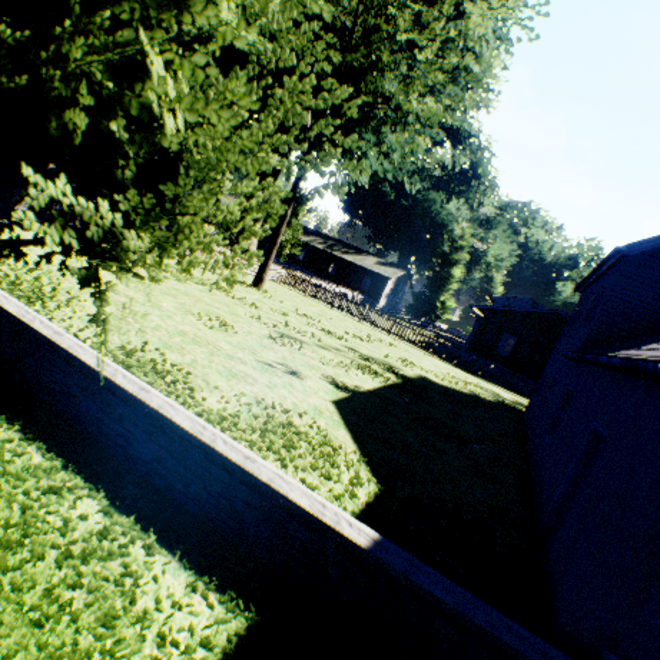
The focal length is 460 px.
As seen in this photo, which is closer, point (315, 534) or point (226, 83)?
point (226, 83)

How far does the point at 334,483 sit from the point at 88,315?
20.7 feet

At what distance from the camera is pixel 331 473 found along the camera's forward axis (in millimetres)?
7006

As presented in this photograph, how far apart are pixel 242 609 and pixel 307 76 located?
29750mm

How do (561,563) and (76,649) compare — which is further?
(561,563)

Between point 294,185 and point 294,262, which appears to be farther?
point 294,262

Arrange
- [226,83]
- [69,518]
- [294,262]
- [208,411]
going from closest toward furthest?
[226,83] < [69,518] < [208,411] < [294,262]

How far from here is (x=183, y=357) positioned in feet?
31.5

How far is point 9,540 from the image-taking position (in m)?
3.61

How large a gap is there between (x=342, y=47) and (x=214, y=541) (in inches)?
848

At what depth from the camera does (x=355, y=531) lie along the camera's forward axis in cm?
423

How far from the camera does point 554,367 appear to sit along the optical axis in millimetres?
18940

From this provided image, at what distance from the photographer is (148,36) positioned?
2.96m

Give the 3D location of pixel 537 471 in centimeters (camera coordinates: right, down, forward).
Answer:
(516, 352, 1130)

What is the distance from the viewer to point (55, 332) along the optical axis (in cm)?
580

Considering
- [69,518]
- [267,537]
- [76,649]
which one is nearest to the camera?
[76,649]

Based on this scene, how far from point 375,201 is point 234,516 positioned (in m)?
65.8

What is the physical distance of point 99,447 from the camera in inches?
206

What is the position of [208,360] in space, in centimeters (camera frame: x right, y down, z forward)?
(-266, 66, 1011)

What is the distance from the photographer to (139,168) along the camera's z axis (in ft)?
12.7

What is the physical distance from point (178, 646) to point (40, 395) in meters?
3.77

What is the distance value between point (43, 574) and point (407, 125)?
24.7 m

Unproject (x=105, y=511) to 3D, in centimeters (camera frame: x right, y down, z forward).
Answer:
(-209, 169, 434)
